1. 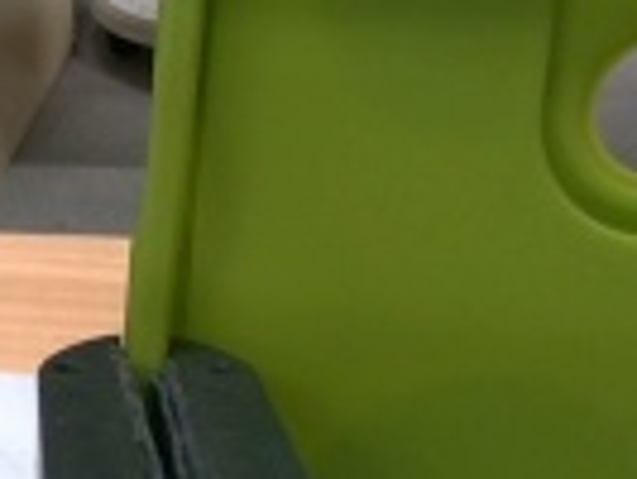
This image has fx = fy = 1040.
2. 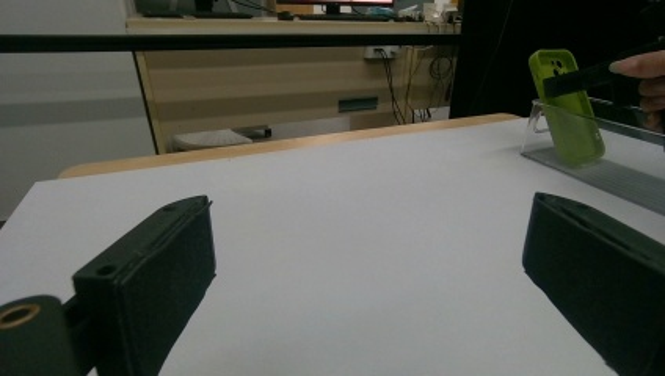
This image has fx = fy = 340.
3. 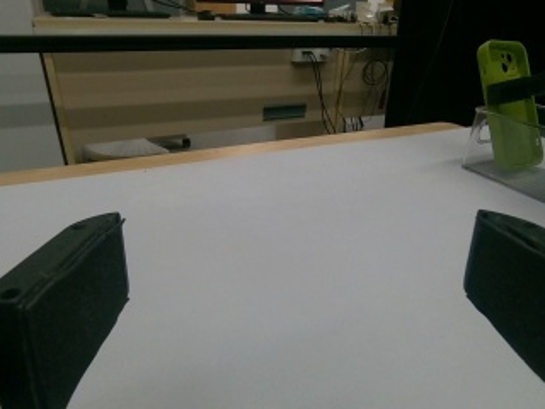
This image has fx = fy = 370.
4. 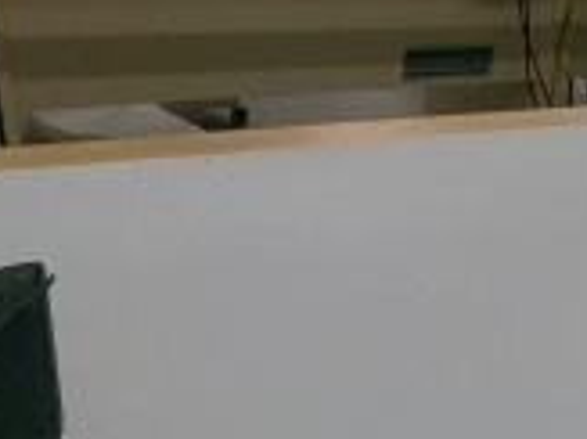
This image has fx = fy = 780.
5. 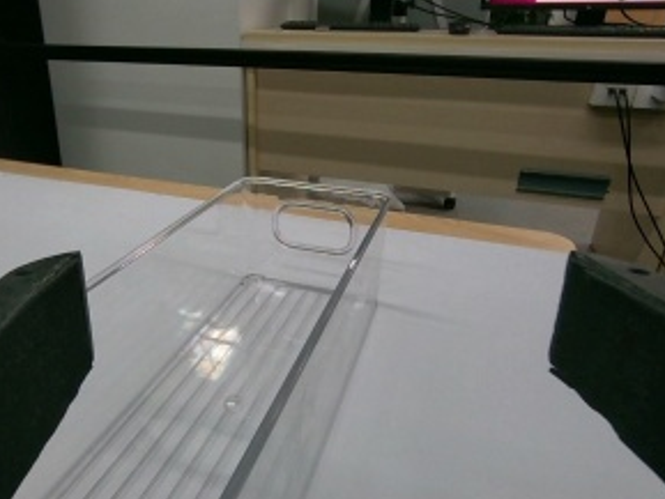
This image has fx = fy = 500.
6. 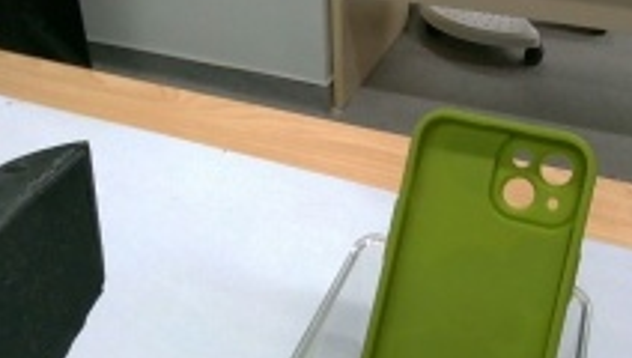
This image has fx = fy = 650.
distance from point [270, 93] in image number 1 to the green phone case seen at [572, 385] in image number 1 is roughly 4.2 centimetres
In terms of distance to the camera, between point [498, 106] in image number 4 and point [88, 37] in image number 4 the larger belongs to point [498, 106] in image number 4.
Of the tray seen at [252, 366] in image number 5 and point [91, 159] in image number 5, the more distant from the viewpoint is point [91, 159] in image number 5.
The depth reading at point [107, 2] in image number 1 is 181.3 centimetres.
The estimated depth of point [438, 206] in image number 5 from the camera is 221.3 centimetres.
